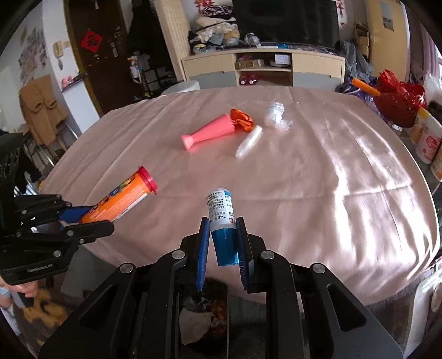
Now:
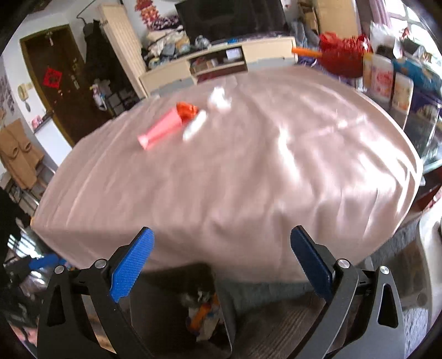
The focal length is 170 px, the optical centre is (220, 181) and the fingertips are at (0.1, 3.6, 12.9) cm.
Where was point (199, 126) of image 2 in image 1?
[254, 145]
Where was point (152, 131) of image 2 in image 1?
[199, 132]
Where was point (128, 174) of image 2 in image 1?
[164, 177]
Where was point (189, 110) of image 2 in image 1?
[244, 121]
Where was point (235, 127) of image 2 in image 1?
[293, 158]
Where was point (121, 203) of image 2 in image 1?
[155, 214]
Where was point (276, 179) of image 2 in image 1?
[330, 237]
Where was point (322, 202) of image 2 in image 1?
[360, 267]
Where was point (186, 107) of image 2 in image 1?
[241, 117]
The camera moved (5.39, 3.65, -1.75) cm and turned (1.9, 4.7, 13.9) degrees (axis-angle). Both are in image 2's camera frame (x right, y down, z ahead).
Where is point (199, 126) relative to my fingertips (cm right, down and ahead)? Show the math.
Same point in image 1: (254, 145)
Lens distortion: small
Without the rotation = (254, 145) rotated by (-1.9, -4.7, -13.9) degrees = (231, 146)
Disparity in x = 231 - 199 = 32 px
Pixels from centre = 231 - 220 = 11 px
Depth = (focal length · move right - pixels from centre · move ahead) / disparity = (170 · 5.39 - 11 · (-1.75)) / 32 = (916.3 - (-19.25)) / 32 = 935.55 / 32 = 29.2 cm
Right of the camera ≈ -3.7 cm
Down from the camera ≈ -9.8 cm
From the fingertips = (right, down, depth) - fingertips = (-3.7, -9.8, 29.2) - (0.1, 3.6, 12.9) = (-3.8, -13.4, 16.3) cm
Between the fingers? no
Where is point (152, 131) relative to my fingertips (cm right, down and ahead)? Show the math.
Same point in image 1: (199, 132)
Lens distortion: too large to triangulate
Estimated depth ≈ 28.8 cm
Right of the camera ≈ -12.6 cm
Down from the camera ≈ -9.3 cm
From the fingertips = (right, down, depth) - fingertips = (-12.6, -9.3, 28.8) - (0.1, 3.6, 12.9) = (-12.7, -12.9, 15.9) cm
Between the fingers? no
